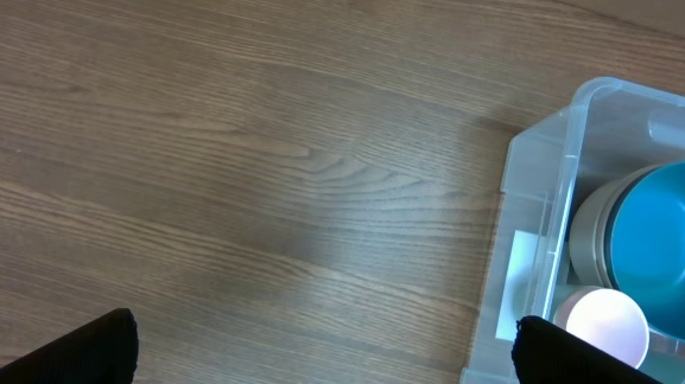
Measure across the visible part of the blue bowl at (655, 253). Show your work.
Real size ~ 15.9 cm
Edges: (657, 170), (657, 328)
Apparent size = 328 - 170 = 158 px
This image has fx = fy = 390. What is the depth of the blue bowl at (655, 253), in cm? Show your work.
Distance = focal length * real size / apparent size = 390 * 15.9 / 158 = 39.2 cm
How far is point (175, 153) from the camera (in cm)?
42.5
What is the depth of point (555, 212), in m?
0.313
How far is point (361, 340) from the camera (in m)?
0.427
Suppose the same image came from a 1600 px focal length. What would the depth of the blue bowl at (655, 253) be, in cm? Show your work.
Distance = focal length * real size / apparent size = 1600 * 15.9 / 158 = 161.0 cm
